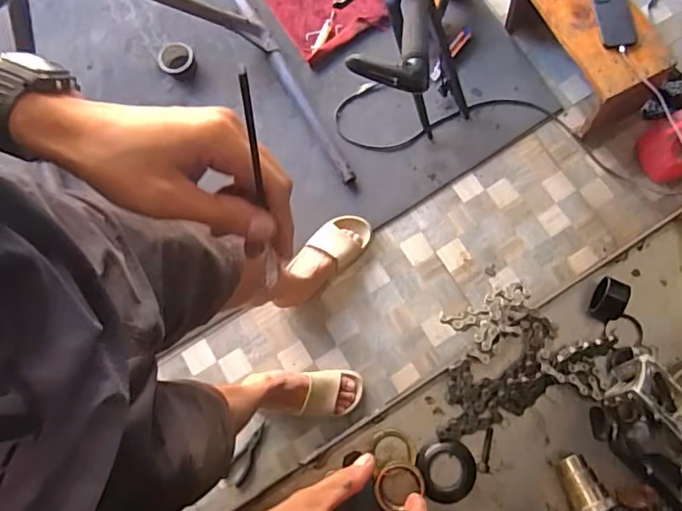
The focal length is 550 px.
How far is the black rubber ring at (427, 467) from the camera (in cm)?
46.4
